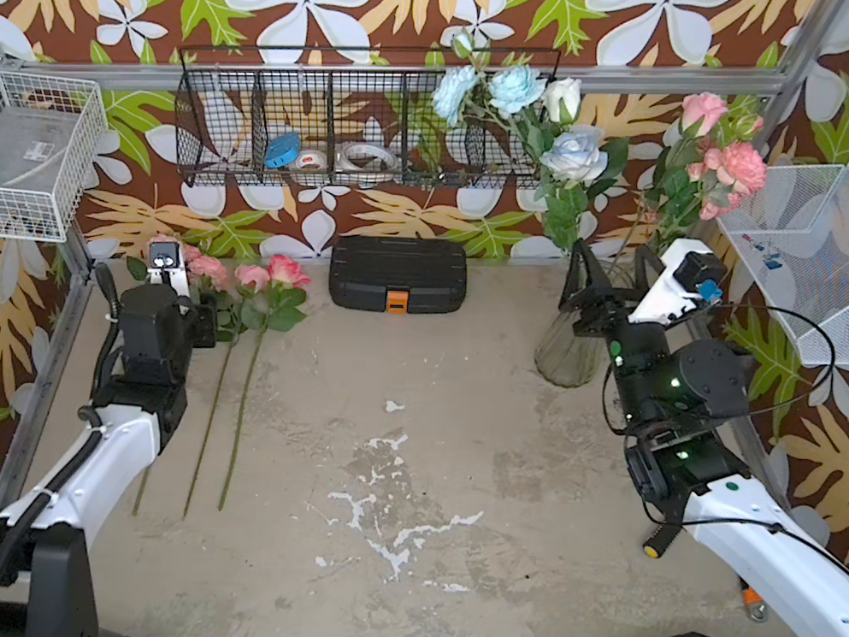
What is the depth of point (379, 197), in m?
1.16
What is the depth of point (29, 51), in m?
0.94
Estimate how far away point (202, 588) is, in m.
0.85
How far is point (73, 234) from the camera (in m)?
1.21
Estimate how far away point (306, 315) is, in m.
1.15
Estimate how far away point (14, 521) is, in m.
0.46
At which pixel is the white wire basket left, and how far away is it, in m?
(11, 156), 0.865 m
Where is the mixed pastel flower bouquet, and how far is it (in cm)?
(572, 158), 78.7 cm
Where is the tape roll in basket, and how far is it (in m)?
(363, 154), 0.998 m
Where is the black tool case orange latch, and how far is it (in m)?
(397, 275), 1.150 m
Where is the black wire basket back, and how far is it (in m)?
(274, 116), 0.991 m
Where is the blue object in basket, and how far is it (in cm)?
(282, 150), 96.4 cm
